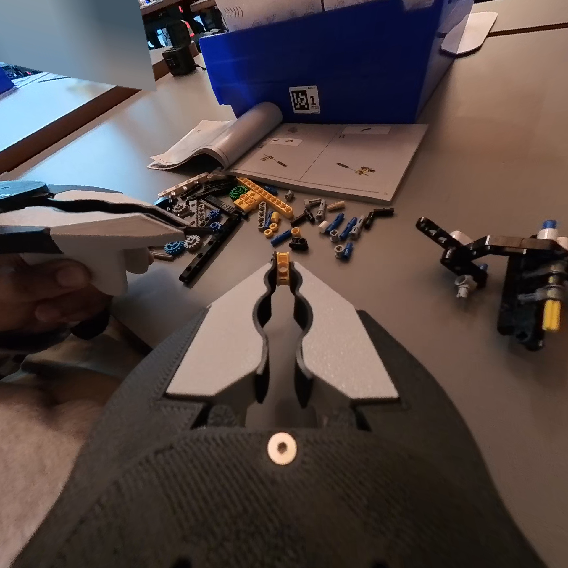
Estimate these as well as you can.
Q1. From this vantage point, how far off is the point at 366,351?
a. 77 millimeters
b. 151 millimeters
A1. a

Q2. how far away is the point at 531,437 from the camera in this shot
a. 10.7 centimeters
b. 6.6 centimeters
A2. a

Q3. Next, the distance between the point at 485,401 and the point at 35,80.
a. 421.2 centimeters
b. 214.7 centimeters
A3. b

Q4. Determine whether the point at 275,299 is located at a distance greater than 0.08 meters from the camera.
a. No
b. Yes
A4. b

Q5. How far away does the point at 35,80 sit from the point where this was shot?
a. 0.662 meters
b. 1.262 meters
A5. b

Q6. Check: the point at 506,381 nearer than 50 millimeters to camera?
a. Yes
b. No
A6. b

